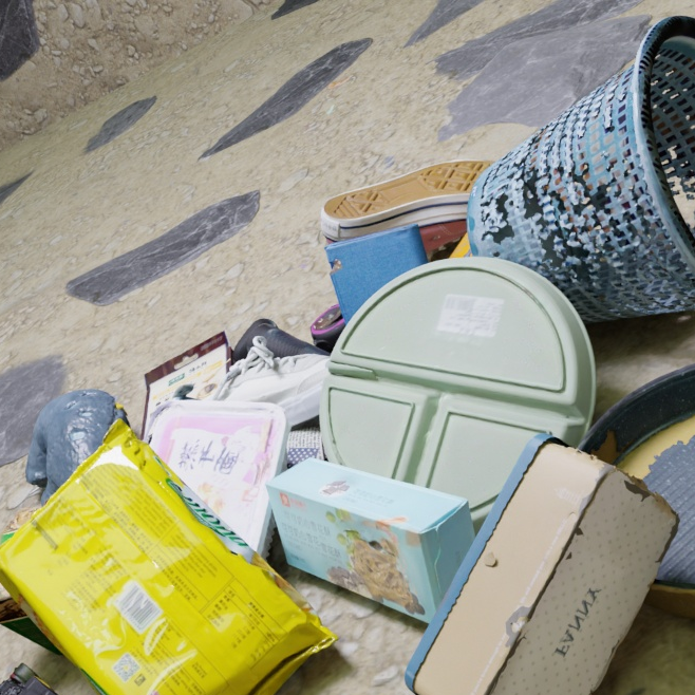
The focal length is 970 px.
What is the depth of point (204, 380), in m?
1.018
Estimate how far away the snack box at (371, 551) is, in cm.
70.1
